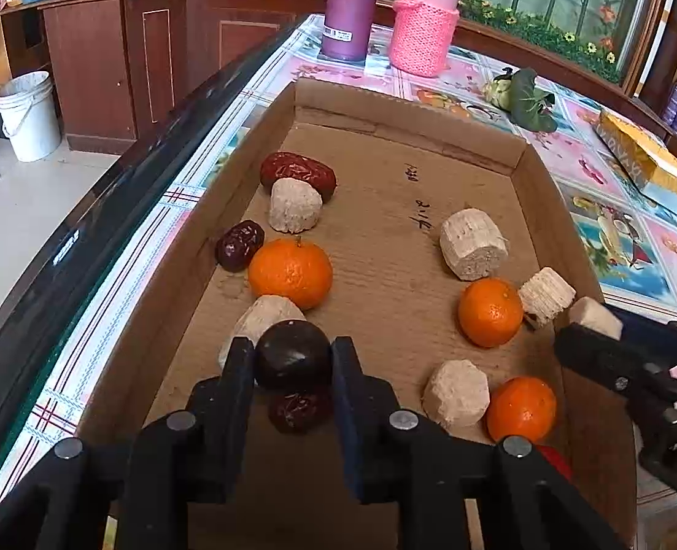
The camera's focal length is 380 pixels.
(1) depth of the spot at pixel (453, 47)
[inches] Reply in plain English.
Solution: The spot at pixel (453, 47) sits about 21.0 inches away.
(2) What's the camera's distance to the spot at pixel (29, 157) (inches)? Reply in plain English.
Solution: I'd say 49.4 inches.
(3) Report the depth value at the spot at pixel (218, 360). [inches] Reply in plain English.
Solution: Maybe 5.4 inches.
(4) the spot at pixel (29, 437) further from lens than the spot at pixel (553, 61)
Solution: nope
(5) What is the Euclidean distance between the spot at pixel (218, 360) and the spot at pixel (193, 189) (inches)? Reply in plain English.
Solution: I get 5.0 inches.
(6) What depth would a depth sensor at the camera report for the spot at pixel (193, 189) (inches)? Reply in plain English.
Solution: Depth: 8.6 inches.
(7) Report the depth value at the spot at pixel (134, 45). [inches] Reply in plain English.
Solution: About 40.9 inches from the camera.
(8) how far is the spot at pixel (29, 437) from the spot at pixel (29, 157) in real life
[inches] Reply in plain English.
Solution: Looks like 72.3 inches.
